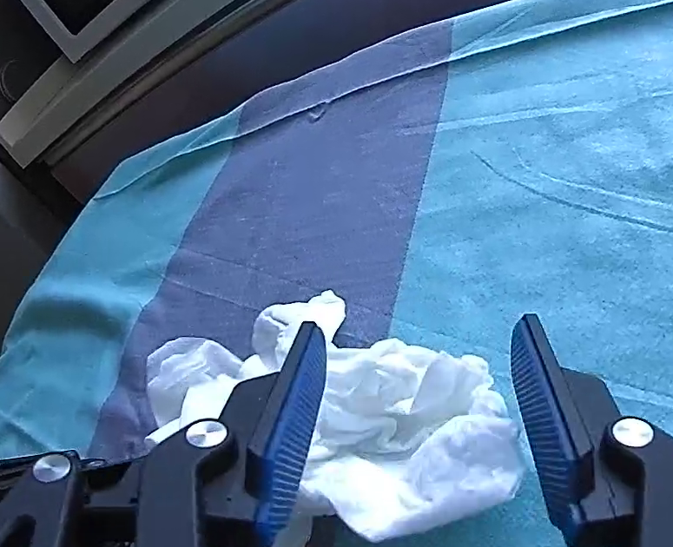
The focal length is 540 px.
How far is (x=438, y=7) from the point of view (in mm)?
523

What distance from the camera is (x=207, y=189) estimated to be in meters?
0.34

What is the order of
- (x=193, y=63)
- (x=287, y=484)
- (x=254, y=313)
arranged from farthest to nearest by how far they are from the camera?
(x=193, y=63) → (x=254, y=313) → (x=287, y=484)

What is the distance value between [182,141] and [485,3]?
35.5cm

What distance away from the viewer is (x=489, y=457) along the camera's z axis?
113 millimetres

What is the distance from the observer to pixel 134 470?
85 millimetres

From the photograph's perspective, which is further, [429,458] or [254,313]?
[254,313]

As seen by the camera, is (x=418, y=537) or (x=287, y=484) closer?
(x=287, y=484)

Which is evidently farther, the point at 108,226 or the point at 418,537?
the point at 108,226

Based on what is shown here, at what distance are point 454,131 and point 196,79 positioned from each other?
490mm

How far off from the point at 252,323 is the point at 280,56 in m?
0.45

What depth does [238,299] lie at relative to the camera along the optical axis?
0.25m

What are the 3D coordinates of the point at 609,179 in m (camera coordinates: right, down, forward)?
(0.093, -0.031, 0.163)

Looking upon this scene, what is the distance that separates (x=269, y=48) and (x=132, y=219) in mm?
298

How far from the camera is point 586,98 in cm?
19.0

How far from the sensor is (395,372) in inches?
5.28

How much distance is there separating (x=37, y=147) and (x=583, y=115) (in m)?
0.80

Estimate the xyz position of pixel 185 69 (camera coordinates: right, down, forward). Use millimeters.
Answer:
(-196, -246, 615)

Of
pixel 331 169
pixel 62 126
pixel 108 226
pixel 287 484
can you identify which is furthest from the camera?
pixel 62 126

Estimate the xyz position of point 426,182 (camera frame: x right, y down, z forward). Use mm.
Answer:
(38, -38, 220)

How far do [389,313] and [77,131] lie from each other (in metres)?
0.69

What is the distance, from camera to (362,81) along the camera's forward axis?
30.0 centimetres

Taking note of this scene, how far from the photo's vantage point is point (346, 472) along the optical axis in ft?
0.41
